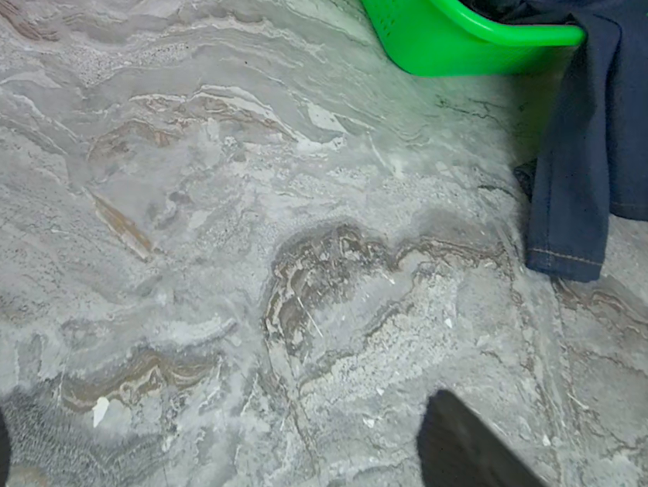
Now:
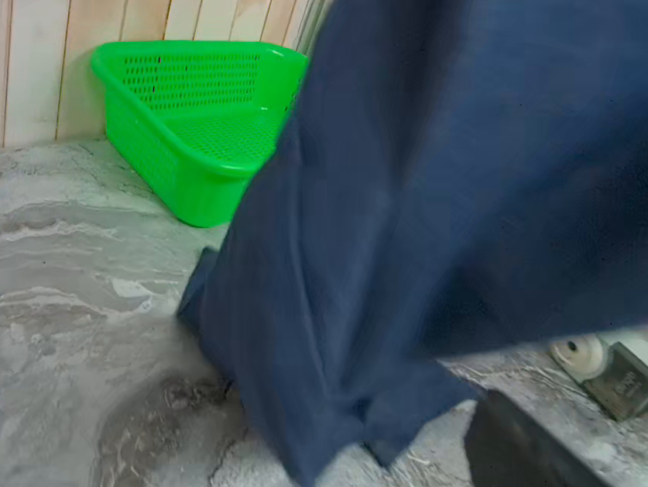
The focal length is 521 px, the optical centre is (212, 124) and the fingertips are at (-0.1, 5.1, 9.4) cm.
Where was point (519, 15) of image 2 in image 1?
out of view
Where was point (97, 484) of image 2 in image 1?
[266, 300]
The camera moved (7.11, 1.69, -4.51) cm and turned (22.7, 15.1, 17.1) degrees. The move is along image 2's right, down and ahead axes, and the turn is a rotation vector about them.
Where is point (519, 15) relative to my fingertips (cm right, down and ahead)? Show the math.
Same point in image 1: out of view, so can't triangulate
Depth by eye ~ 12.9 cm
Right of the camera = (x - centre x) * depth / focal length = (519 - 212) * 12.9 / 521 = 7.6 cm
Down from the camera = (y - centre y) * depth / focal length = (15 - 124) * 12.9 / 521 = -2.7 cm
From the fingertips = (right, down, depth) - fingertips = (7.6, -2.7, 12.9) - (-0.1, 5.1, 9.4) = (7.7, -7.8, 3.5) cm
Between the fingers? no
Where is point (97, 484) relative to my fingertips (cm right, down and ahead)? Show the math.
Same point in image 1: (266, 300)
Lens distortion: small
Without the rotation = (266, 300) rotated by (-22.7, -15.1, -17.1) degrees = (222, 567)
Parallax in x = 222 - 97 = 125 px
Pixels from centre = 222 - 212 = 10 px
Depth = (focal length * move right - pixels from centre * move ahead) / parallax = (521 * 7.11 - 10 * (-4.51)) / 125 = (3704.31 - (-45.1)) / 125 = 3749.41 / 125 = 30.0 cm
Right of the camera ~ -6.6 cm
Down from the camera ~ 19.3 cm
From the fingertips = (right, down, depth) - fingertips = (-6.6, 19.3, 30.0) - (-0.1, 5.1, 9.4) = (-6.5, 14.2, 20.6) cm
Between the fingers? no
